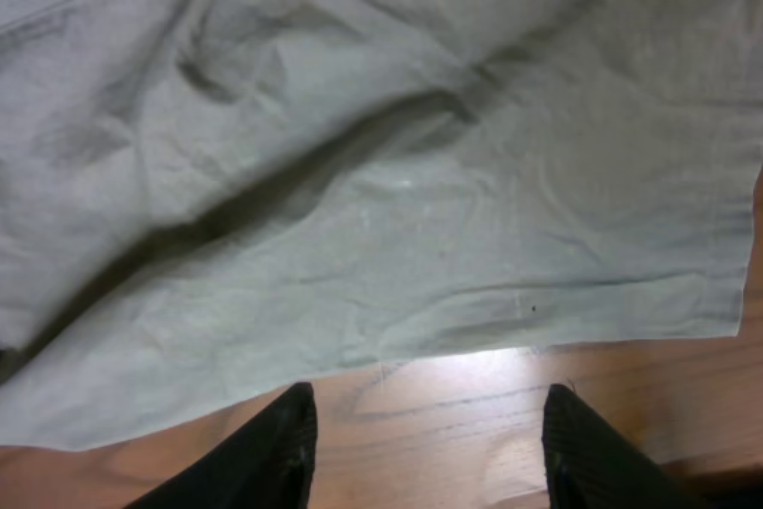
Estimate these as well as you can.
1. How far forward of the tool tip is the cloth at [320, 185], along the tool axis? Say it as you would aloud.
Thirteen centimetres
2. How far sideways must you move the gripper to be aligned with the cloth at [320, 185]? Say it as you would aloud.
Left five centimetres
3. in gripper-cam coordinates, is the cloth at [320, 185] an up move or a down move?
Up
